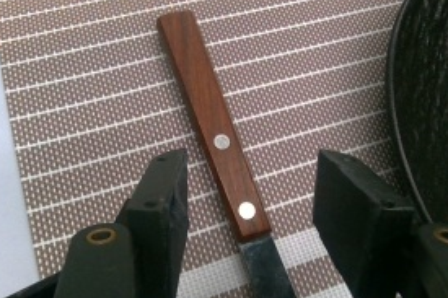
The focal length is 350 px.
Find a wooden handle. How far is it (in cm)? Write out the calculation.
Location: (176, 25)
Edges: (197, 132), (231, 119)
Size in the image = sqrt((231 - 197)**2 + (132 - 119)**2) = 36 px
Actual size ~ 1.4 cm
Distance from the camera = focal length * actual size / size in the image = 350 * 1.4 / 36 = 13.6 cm
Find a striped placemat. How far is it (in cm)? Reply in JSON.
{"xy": [297, 30], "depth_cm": 16.1}
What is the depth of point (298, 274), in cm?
13.0
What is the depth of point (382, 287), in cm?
7.9
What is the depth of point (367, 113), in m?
0.151
